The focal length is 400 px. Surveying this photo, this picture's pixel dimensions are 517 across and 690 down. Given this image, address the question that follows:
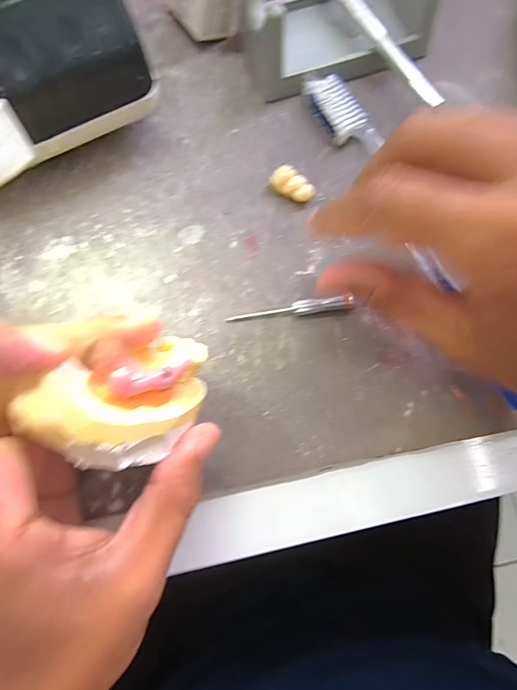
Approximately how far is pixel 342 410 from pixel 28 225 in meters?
0.182

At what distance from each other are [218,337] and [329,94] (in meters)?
0.139

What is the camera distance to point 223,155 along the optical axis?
215 millimetres

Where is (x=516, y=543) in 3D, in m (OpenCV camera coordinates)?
(0.564, 0.434, 0.883)

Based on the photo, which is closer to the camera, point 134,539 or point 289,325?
point 134,539

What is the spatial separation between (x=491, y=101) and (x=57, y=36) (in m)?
0.211

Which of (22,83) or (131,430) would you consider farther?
(22,83)

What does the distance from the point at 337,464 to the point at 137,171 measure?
0.587 ft

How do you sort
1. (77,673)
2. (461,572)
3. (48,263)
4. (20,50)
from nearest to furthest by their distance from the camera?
(77,673)
(20,50)
(48,263)
(461,572)

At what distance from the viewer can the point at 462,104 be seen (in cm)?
21.7

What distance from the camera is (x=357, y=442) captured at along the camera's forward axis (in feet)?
0.599

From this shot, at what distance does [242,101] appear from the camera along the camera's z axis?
22.2 centimetres

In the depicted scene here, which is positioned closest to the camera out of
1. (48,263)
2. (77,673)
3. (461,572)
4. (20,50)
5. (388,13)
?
(77,673)

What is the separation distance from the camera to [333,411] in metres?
0.185

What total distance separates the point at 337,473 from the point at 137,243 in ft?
0.483

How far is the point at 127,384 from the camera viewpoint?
5.09 inches

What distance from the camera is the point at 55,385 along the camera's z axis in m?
0.113

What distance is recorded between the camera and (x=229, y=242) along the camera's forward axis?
0.204 metres

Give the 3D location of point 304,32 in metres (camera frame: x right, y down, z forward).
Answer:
(0.026, -0.176, 0.227)

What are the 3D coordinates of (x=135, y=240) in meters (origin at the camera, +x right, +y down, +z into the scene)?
(-0.062, -0.053, 0.204)

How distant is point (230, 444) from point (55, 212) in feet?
0.488

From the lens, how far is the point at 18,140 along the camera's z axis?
0.112 m

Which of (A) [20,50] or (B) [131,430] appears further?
(A) [20,50]
